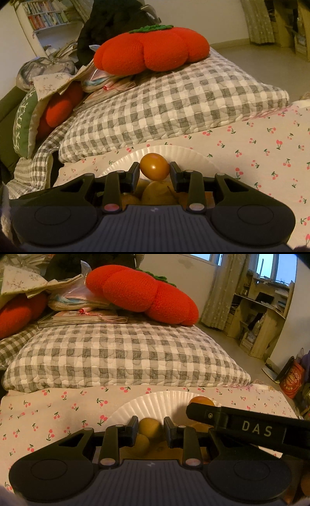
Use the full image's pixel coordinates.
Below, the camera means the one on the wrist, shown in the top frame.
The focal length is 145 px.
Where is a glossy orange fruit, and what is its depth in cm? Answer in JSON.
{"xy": [154, 166], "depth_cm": 13.5}
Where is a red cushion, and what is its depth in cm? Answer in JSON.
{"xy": [151, 50], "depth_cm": 29.7}
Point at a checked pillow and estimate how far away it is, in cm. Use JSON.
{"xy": [174, 108], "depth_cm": 25.8}
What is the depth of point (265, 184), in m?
0.135
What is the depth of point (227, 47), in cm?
159.3
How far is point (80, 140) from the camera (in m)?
0.325
